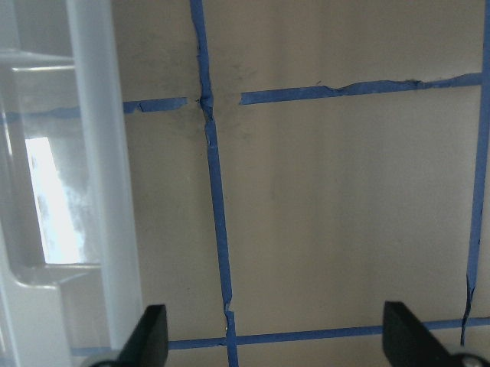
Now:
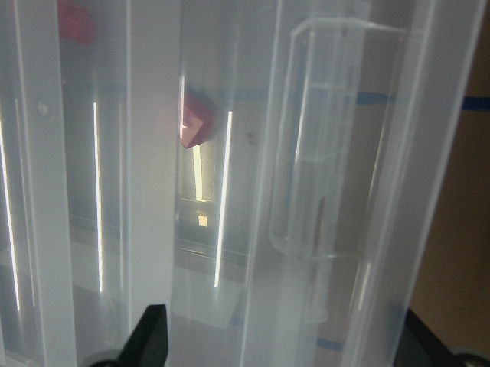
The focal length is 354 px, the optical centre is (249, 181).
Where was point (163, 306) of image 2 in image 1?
on the gripper
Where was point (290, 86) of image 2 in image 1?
out of view
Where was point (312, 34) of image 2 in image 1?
out of view
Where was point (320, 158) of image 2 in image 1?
out of view
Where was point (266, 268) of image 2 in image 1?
out of view
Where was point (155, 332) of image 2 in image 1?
on the gripper
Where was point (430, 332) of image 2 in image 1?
on the gripper
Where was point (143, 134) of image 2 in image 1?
out of view
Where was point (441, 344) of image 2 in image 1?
on the gripper
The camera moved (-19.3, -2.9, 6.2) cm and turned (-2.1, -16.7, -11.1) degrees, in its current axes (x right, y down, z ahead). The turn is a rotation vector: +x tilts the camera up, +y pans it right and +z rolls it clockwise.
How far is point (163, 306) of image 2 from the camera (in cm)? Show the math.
Same point in image 1: it moves with the camera, so can't triangulate
Depth by eye: about 14.2 cm
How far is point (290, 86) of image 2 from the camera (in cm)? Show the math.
Same point in image 1: out of view, so can't triangulate
Depth by eye: about 26.9 cm
